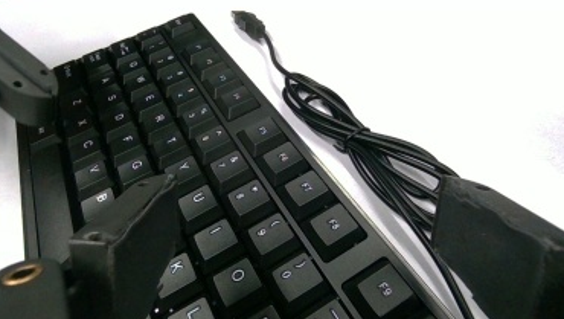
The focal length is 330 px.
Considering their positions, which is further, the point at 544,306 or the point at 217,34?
the point at 217,34

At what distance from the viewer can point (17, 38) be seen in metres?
0.270

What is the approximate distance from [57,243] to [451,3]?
29.5 cm

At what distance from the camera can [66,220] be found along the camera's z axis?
0.457 ft

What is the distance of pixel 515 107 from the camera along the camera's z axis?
185 mm

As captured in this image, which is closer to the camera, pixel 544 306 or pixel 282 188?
pixel 544 306

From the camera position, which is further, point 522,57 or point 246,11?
point 246,11

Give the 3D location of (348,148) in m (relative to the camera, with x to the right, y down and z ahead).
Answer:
(0.033, -0.005, 0.167)

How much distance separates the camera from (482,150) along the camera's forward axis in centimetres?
16.7

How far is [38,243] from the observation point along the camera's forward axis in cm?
13.7

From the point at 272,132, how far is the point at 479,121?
0.113m

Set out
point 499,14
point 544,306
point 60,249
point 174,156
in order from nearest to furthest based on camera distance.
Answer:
point 544,306 → point 60,249 → point 174,156 → point 499,14

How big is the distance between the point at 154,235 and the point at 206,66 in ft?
0.461

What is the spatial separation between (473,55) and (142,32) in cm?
21.9

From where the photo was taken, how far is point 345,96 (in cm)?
19.9

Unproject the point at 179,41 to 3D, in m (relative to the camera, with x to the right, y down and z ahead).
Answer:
(-0.068, -0.077, 0.217)

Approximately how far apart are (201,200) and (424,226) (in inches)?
3.67

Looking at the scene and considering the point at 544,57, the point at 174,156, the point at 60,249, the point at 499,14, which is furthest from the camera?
the point at 499,14

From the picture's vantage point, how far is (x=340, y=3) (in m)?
0.269

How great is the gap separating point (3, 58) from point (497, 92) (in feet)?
0.803

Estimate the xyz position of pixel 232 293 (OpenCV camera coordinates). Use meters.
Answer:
(-0.017, 0.046, 0.113)

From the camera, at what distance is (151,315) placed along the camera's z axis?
0.113 metres

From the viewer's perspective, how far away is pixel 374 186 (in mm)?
155
